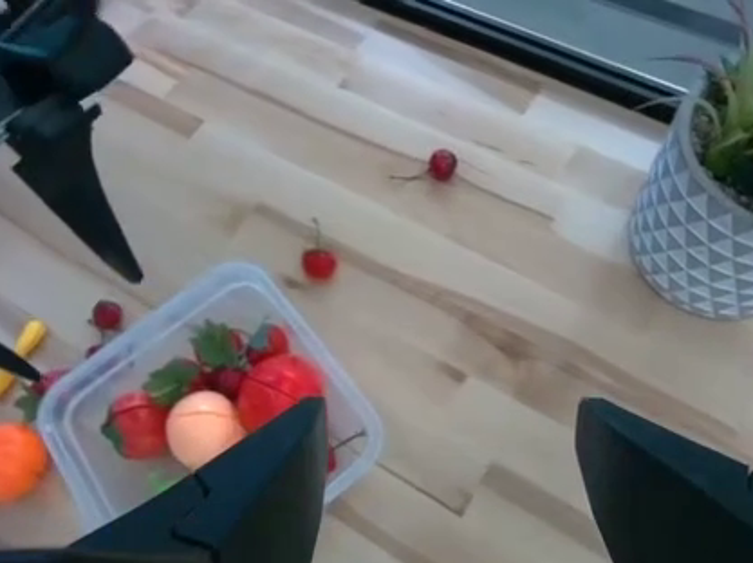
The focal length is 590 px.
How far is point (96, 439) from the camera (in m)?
0.424
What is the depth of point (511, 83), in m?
0.515
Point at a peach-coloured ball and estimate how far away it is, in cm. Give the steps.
Location: (204, 430)
Opposite edges: (170, 447), (231, 405)
Span in pixels = sqrt((231 - 170)^2 + (447 - 405)^2) = 74 px
Physical span ≈ 4.4 cm
Depth = focal length * physical span / span in pixels = 590 * 4.4 / 74 = 35.1 cm
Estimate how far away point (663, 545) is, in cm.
8.0
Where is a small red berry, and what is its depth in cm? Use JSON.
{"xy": [109, 309], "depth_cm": 44.5}
